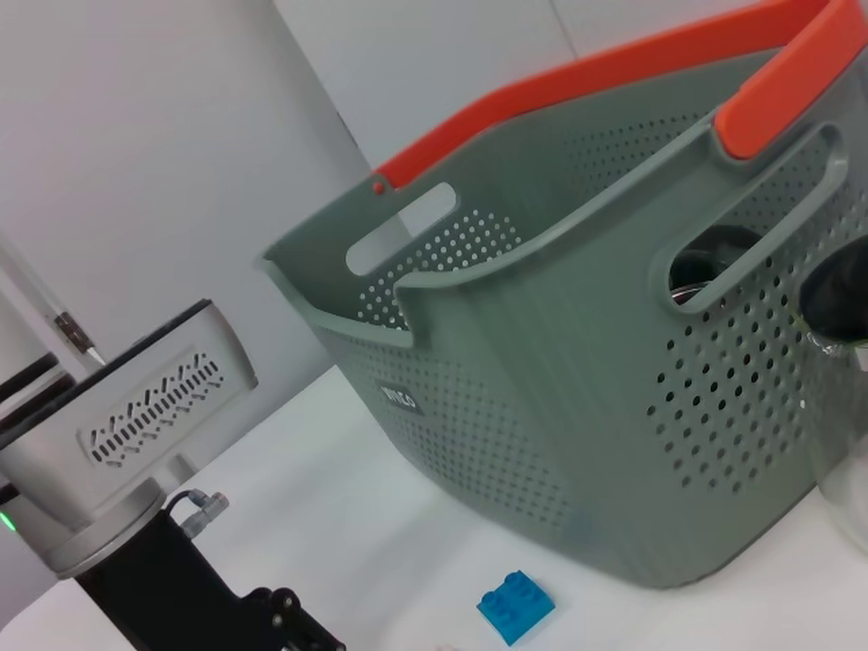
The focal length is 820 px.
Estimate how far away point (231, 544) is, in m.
0.668
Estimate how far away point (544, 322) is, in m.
0.326
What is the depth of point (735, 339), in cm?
36.4
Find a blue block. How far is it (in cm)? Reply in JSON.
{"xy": [514, 605], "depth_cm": 42.7}
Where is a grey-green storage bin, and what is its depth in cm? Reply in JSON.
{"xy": [541, 395], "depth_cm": 34.8}
